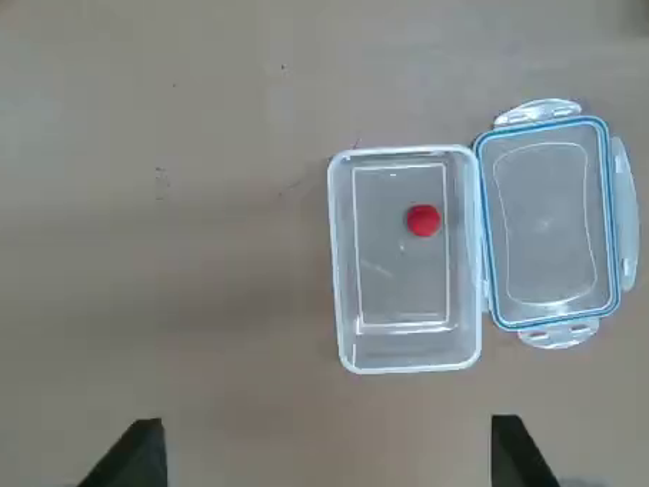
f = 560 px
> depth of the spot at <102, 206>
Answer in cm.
Somewhere near 55.5 cm.
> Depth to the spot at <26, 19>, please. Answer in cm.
Maybe 52.3 cm.
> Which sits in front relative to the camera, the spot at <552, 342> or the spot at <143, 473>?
The spot at <143, 473> is closer.
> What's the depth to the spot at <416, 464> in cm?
Around 59.1 cm.
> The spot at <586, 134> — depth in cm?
Roughly 50.1 cm.
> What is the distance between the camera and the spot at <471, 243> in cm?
It's roughly 51.4 cm from the lens.
